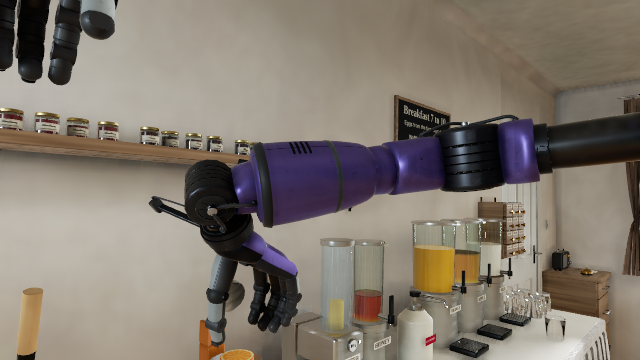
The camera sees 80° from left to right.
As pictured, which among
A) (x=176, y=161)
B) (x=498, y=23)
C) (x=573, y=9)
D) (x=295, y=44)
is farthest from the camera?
(x=498, y=23)

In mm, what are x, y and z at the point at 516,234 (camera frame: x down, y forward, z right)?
(337, 2382, 1217)

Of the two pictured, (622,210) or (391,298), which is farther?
(622,210)

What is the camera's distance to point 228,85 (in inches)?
44.81

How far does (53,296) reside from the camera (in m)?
0.823

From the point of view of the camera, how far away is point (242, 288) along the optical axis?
0.863 m

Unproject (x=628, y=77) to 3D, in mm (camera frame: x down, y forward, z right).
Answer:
(-861, 3231, 2591)

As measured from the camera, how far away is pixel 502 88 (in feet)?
8.928

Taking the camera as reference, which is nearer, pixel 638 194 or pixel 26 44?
pixel 26 44

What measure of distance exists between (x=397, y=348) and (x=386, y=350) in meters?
0.101

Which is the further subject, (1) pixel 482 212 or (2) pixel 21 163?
(1) pixel 482 212

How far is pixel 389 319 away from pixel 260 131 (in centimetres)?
70.7

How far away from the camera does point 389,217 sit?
1.710 metres

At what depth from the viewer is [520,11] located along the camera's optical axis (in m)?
2.145

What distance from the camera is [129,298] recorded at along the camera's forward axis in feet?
3.055

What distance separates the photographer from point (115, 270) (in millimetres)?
910

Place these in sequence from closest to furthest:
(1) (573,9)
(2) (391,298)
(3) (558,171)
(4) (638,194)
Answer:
(2) (391,298) → (1) (573,9) → (4) (638,194) → (3) (558,171)

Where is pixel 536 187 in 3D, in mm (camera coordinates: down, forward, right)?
(64, 3279, 1845)

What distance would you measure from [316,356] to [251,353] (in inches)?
10.55

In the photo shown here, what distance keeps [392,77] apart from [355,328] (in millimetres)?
1134

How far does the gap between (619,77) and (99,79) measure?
12.735 ft

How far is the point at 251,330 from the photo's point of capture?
3.870ft

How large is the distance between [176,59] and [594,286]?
344.9cm
